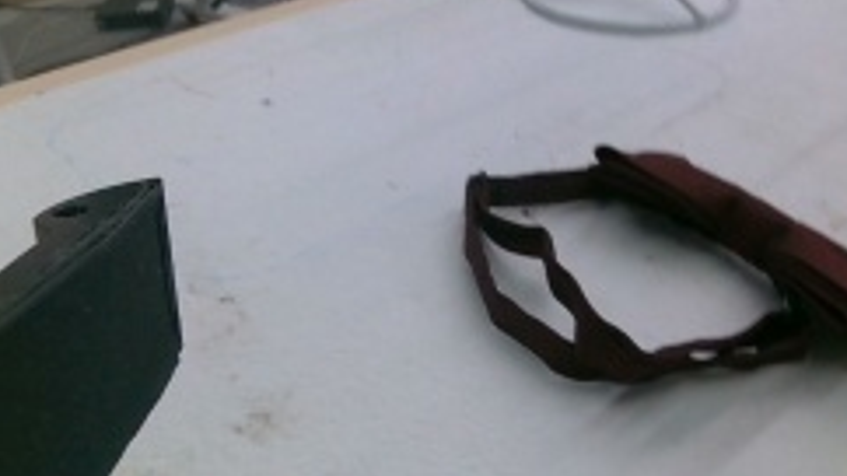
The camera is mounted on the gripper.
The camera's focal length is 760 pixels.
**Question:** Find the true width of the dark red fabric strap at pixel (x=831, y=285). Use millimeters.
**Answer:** 112 mm wide.

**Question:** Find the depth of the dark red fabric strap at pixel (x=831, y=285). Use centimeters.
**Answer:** Roughly 22.2 cm.

